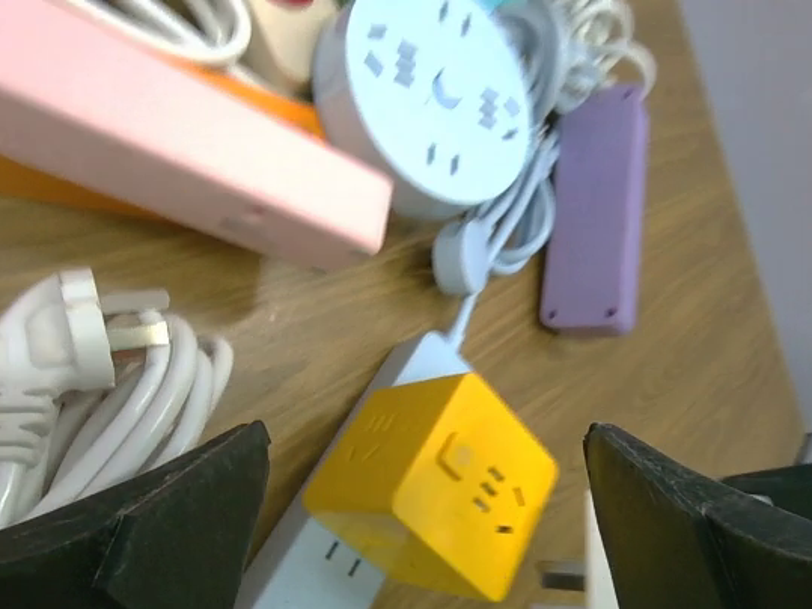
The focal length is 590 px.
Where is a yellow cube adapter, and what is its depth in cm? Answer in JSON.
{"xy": [434, 483], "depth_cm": 18.7}
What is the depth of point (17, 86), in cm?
13.6
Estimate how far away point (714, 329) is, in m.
0.55
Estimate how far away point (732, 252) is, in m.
0.61
